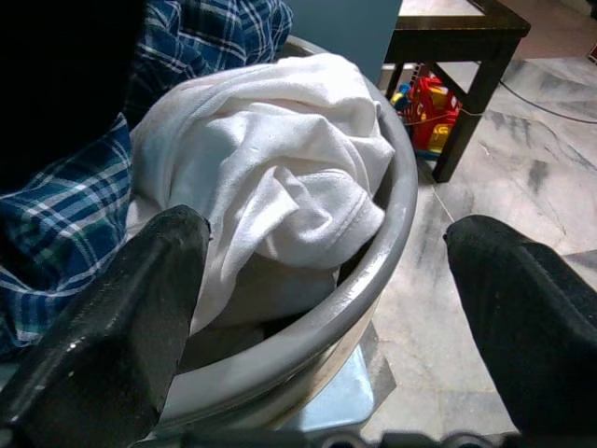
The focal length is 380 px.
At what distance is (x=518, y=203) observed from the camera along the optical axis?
1013 mm

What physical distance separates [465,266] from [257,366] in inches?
2.96

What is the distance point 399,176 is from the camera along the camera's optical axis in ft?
0.68

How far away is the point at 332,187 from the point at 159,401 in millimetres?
100

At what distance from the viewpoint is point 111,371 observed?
6.0cm

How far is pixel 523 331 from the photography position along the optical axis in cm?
7.0

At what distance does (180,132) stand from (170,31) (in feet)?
0.20

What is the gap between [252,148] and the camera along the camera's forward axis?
135mm

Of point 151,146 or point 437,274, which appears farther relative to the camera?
point 437,274

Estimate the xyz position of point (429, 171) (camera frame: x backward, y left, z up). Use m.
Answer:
(-1.069, -0.370, 0.139)

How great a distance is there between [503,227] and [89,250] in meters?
0.12

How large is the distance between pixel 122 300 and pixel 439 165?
1.05m

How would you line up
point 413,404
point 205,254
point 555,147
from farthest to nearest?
point 555,147, point 413,404, point 205,254

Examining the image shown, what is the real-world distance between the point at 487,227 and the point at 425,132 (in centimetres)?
103.3

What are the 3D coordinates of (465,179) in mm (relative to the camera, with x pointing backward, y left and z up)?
(-1057, -466, 114)

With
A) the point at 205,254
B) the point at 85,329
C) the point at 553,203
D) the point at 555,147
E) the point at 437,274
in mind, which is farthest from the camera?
the point at 555,147

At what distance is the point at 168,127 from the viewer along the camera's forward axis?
0.486 feet

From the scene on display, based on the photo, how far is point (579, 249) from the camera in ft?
3.04

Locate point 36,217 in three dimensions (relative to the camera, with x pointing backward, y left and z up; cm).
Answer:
(-11.2, 7.8, 0.1)

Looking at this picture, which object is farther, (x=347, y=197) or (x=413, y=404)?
(x=413, y=404)

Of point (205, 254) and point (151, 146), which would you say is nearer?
point (205, 254)

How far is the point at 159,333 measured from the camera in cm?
7.2

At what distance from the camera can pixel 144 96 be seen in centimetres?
17.6
